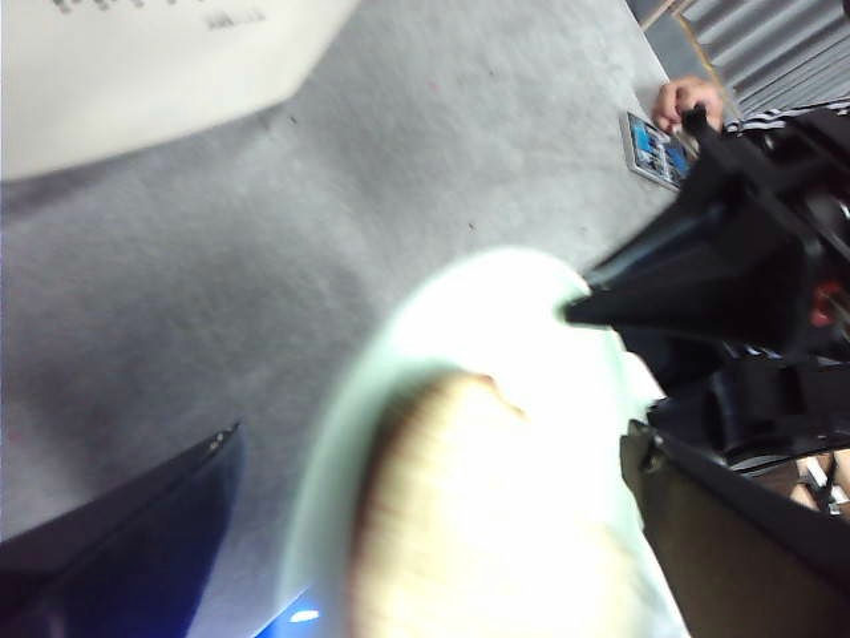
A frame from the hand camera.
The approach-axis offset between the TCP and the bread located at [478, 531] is 1.2 cm.
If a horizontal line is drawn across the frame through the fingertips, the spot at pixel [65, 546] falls below it.
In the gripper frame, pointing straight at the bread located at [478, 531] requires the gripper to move down.
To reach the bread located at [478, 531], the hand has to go right.
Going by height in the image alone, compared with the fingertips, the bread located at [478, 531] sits lower.
